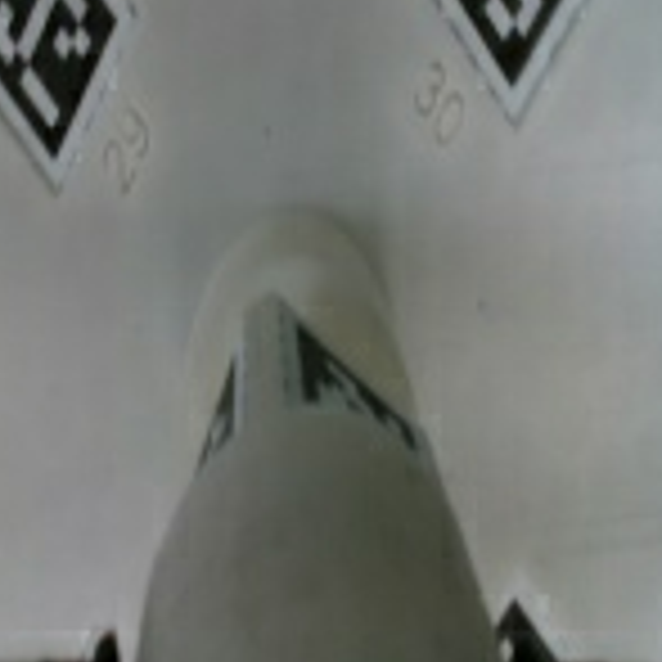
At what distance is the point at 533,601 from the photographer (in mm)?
153

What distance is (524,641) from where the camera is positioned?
15.5 cm

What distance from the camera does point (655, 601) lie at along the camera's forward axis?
0.506 feet

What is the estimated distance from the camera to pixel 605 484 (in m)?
0.150

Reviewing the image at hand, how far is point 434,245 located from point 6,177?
8.3cm

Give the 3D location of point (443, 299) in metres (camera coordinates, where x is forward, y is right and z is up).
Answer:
(0.142, 0.022, 0.003)

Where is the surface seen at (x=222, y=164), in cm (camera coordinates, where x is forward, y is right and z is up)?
(13.6, -2.1, 1.8)

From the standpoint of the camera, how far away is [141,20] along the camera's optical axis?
0.131 m

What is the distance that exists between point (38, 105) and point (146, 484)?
0.048 metres

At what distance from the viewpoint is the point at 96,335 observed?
0.140 m

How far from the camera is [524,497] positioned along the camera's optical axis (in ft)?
0.491

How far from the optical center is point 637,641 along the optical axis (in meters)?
0.155

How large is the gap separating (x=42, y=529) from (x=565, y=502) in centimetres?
10.8

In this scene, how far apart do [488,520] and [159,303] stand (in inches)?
2.82

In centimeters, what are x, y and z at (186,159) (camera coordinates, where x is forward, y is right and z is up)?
(13.5, -2.8, 1.9)

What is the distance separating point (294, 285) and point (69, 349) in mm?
47

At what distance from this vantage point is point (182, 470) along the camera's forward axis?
145 mm

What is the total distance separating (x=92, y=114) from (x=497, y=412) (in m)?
0.086
